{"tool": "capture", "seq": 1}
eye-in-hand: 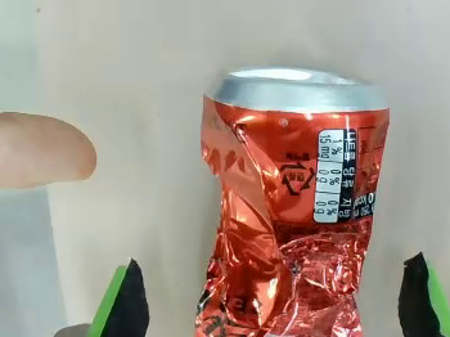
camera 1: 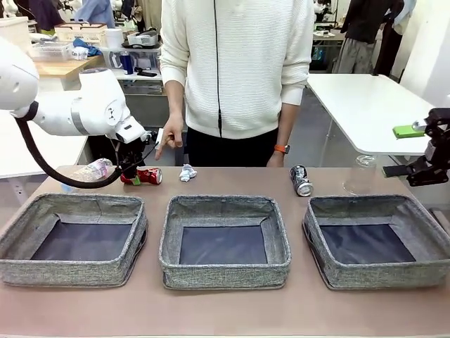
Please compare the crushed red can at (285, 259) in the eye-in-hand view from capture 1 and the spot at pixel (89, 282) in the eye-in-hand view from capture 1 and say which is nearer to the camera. crushed red can at (285, 259) in the eye-in-hand view from capture 1
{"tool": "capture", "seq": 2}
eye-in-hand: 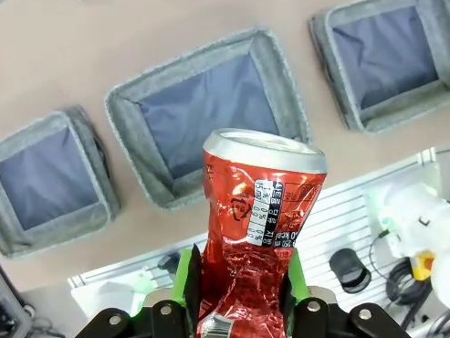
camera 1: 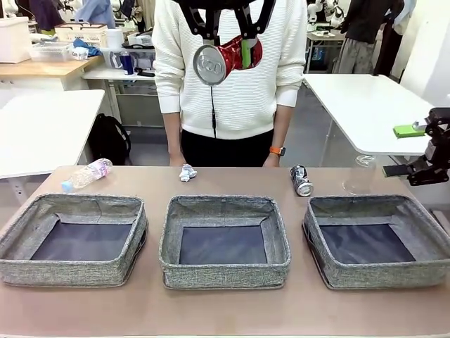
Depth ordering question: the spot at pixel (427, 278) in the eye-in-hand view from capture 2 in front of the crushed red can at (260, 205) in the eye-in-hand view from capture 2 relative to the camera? No.
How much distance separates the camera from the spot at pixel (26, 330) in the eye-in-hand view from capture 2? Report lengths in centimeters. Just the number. 153
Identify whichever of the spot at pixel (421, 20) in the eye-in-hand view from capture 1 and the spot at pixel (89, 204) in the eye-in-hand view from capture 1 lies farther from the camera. spot at pixel (89, 204) in the eye-in-hand view from capture 1
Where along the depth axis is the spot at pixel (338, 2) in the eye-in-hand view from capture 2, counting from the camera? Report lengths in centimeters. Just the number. 53
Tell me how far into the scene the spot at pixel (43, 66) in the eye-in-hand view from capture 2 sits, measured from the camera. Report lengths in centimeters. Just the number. 54
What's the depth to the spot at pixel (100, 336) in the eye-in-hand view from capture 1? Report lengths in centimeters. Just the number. 10
